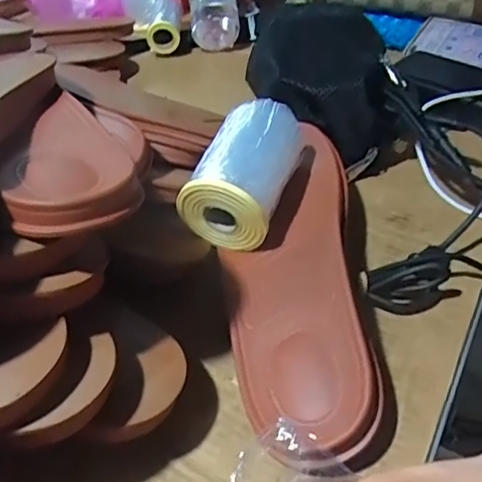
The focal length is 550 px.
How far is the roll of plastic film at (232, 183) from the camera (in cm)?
42.2
